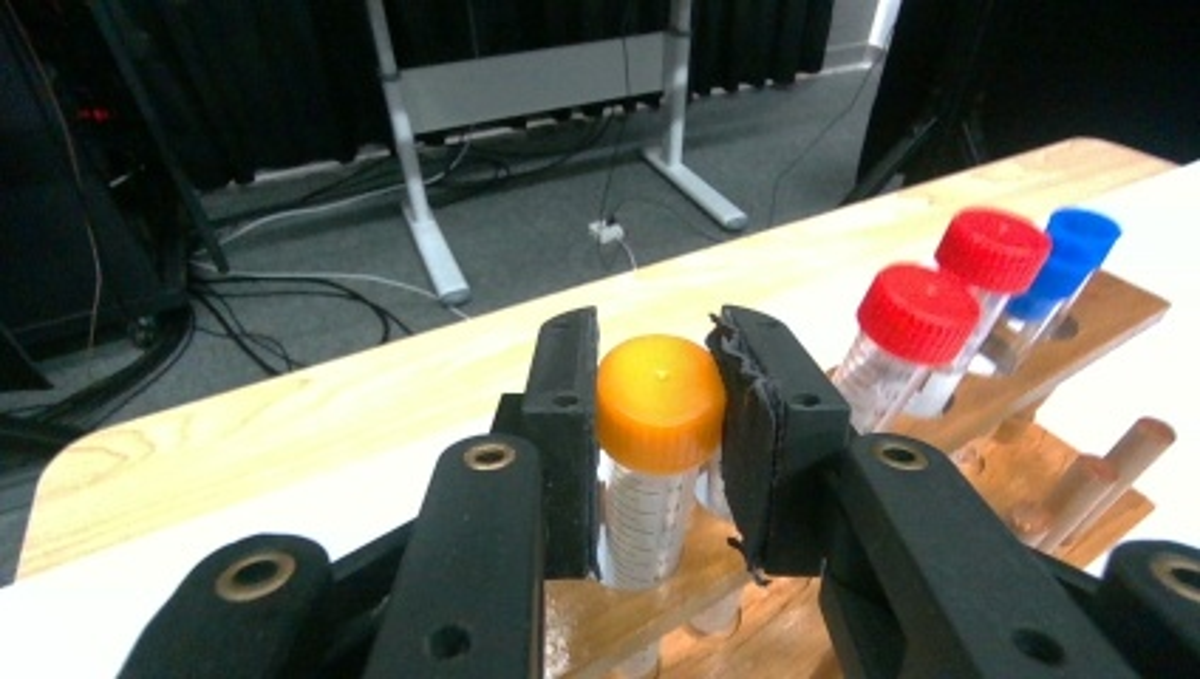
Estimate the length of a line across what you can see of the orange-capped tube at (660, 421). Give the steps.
Actual size ≈ 4.4 cm
Edges: (660, 335), (660, 581)
Apparent size = 581 − 335 = 246 px
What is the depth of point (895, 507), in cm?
6.2
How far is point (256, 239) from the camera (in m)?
1.603
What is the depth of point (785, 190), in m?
1.742
